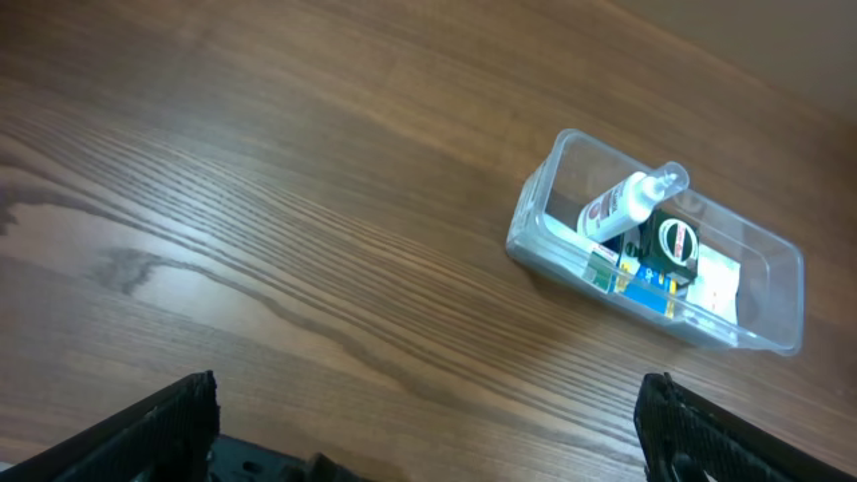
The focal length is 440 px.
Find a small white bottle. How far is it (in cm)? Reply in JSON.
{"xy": [620, 209], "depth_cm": 44.6}
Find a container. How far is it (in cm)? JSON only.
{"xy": [584, 168], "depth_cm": 48.8}
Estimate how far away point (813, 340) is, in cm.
57.2
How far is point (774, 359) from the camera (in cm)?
54.6
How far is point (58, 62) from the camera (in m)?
0.436
